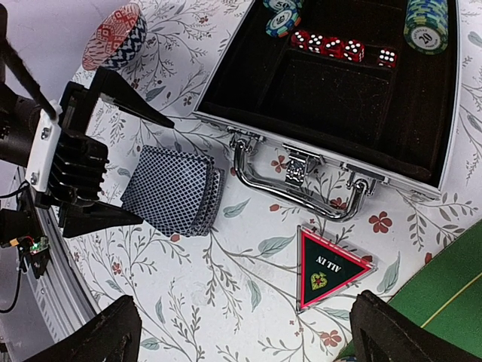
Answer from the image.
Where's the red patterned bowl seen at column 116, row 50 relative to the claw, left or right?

Left

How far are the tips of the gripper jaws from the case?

About 0.151 metres

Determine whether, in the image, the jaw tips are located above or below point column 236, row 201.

Below

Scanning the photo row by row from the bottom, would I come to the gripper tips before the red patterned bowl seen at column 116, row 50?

Yes

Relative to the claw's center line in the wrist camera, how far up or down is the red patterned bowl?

Up: 0.118 metres

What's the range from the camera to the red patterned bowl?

About 0.265 metres

